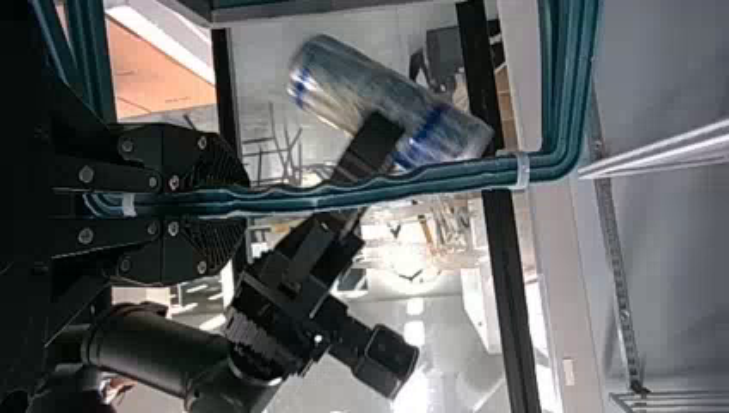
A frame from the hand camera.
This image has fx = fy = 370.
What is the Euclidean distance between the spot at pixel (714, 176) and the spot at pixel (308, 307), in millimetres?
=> About 540 millimetres
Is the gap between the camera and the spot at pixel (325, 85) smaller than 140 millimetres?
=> No
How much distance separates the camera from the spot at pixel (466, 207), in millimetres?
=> About 612 millimetres
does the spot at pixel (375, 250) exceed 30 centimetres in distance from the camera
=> Yes
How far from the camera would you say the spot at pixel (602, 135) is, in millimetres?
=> About 498 millimetres
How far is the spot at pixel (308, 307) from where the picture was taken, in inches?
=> About 11.3 inches
